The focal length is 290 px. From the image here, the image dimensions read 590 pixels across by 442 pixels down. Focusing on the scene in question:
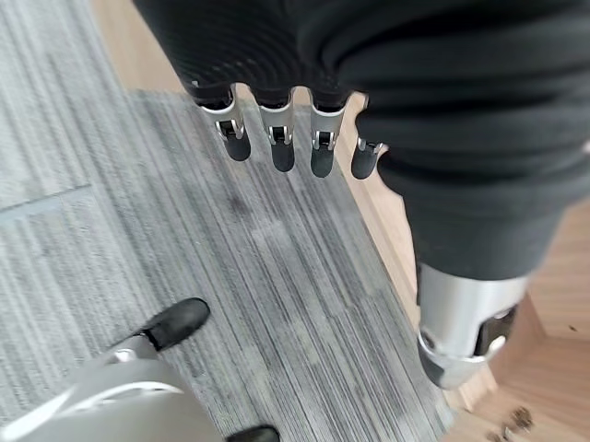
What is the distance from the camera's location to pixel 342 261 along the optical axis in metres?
0.67

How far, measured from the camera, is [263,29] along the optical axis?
6.1 centimetres

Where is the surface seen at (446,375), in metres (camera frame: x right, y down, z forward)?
(0.046, 0.044, 0.091)

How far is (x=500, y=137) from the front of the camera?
0.05 meters

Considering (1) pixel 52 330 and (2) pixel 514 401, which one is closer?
(1) pixel 52 330

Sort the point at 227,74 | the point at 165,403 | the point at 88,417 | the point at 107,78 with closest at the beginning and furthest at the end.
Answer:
the point at 227,74
the point at 88,417
the point at 165,403
the point at 107,78

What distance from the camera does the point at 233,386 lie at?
0.56 meters

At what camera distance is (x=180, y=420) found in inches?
7.77

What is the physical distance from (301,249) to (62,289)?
44.0cm

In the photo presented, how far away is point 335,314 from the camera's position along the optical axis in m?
0.65

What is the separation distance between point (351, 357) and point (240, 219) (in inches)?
15.45

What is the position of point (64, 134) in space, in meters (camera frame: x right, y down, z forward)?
(-0.432, -0.187, 0.528)

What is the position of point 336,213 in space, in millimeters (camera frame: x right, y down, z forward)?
(86, -58, 689)

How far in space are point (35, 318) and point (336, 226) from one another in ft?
1.92

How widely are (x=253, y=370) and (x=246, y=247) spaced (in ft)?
0.81

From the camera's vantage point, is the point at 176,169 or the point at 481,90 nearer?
the point at 481,90

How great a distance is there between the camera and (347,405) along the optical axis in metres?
0.62

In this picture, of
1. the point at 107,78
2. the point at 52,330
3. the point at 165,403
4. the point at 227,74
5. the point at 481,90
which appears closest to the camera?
the point at 481,90

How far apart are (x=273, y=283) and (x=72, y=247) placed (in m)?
0.36

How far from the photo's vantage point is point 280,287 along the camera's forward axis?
0.62 m

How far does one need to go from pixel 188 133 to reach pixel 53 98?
0.24 m

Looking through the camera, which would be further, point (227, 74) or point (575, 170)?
point (227, 74)

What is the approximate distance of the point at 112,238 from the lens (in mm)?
527
